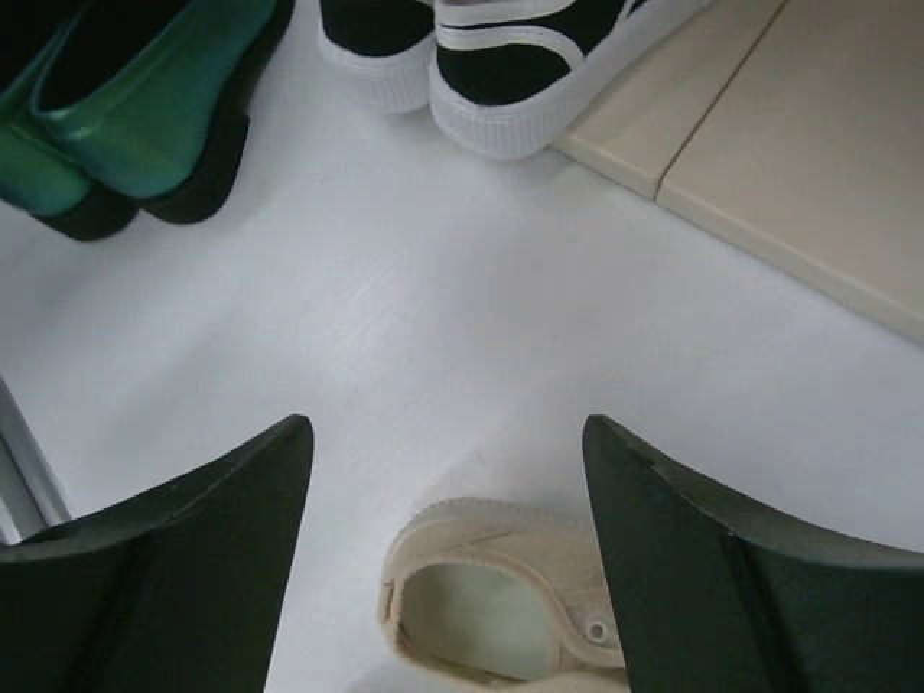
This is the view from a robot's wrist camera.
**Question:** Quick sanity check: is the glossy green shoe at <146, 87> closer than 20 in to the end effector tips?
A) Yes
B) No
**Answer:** A

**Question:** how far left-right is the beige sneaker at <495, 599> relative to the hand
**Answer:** Right 0.7 in.

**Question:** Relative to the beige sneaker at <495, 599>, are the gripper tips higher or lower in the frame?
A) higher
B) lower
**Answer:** A

